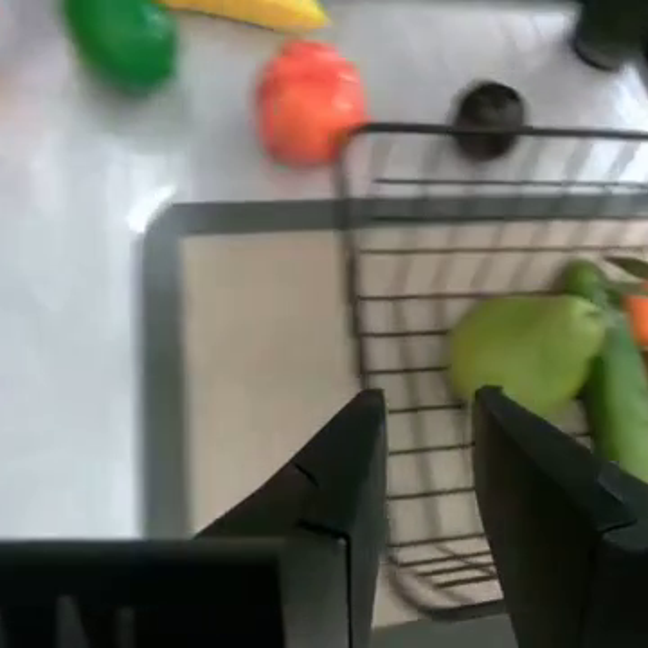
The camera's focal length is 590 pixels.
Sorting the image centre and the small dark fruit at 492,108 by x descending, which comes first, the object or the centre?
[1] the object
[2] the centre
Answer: [1] the object
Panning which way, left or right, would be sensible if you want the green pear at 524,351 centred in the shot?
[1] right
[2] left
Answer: [1] right
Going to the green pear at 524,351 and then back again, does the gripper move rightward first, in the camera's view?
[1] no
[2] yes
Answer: [2] yes
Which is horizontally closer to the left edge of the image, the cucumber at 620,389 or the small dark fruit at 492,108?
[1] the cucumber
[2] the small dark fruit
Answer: [2] the small dark fruit
